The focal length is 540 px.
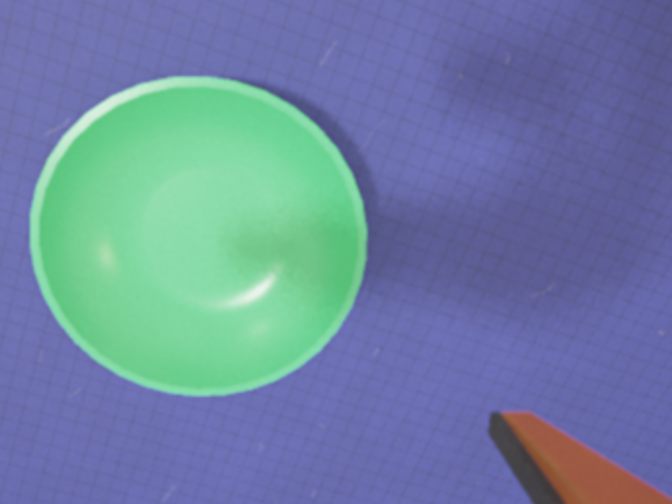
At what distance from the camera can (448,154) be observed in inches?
9.45

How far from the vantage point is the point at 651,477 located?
31.3cm

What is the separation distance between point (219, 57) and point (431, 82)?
0.290 feet

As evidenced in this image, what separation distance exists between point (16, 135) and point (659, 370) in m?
0.320

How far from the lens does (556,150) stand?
0.246 meters

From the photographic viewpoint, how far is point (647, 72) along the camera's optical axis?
0.790ft

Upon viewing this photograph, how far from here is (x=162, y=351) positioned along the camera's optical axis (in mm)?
232

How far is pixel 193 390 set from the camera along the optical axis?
226 mm

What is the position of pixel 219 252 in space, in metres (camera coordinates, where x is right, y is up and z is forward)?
(-0.052, 0.000, 0.236)

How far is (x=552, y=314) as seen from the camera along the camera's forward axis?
0.273 m

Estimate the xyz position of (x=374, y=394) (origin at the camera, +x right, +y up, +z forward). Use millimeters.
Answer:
(18, -70, 274)

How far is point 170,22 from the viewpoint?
20.7 centimetres
